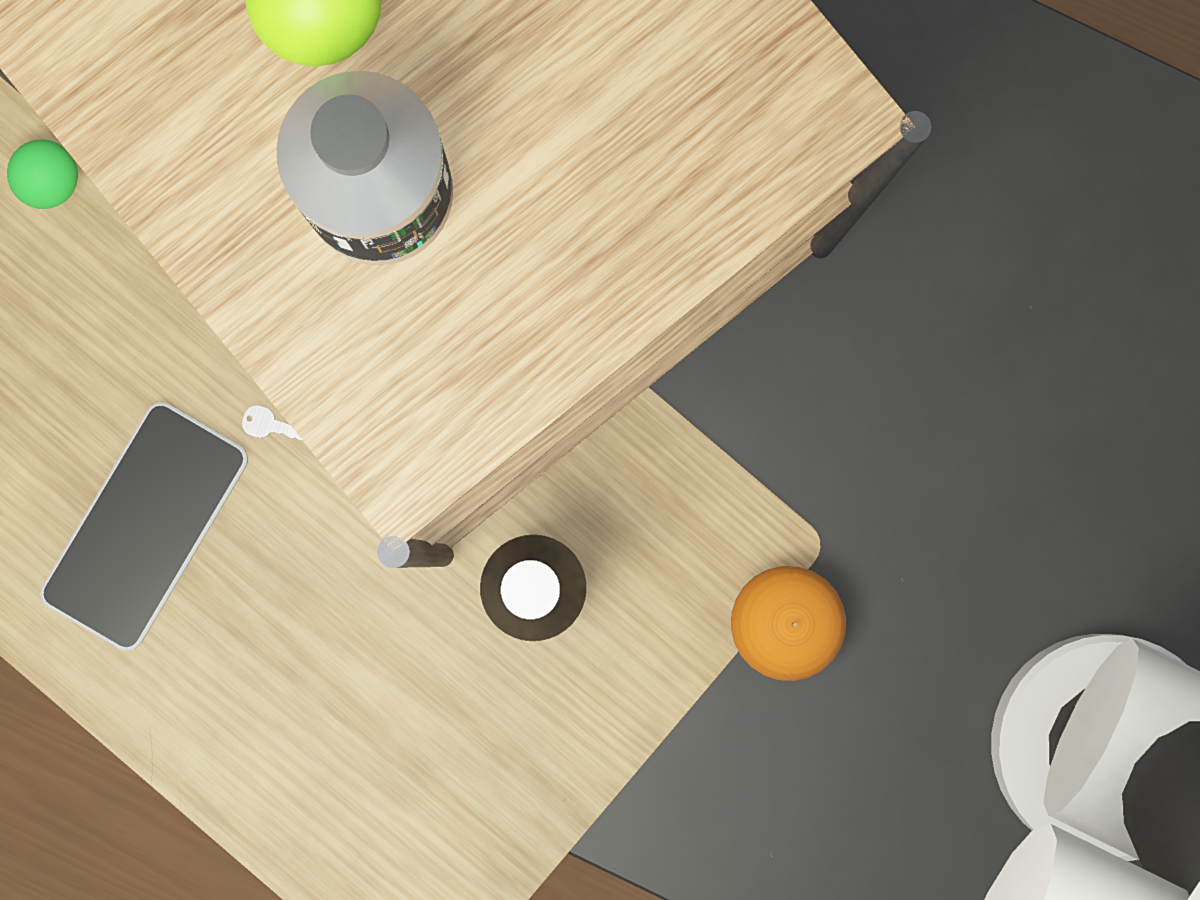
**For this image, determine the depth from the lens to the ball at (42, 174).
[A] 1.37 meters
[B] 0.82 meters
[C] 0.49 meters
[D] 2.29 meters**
A

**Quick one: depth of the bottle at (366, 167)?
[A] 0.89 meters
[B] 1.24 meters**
A

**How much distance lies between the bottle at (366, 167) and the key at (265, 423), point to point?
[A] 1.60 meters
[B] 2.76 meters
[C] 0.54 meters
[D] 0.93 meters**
C

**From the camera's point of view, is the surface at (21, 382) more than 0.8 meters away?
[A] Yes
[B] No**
A

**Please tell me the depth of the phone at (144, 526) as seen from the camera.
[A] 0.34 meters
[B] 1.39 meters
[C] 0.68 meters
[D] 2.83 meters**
B

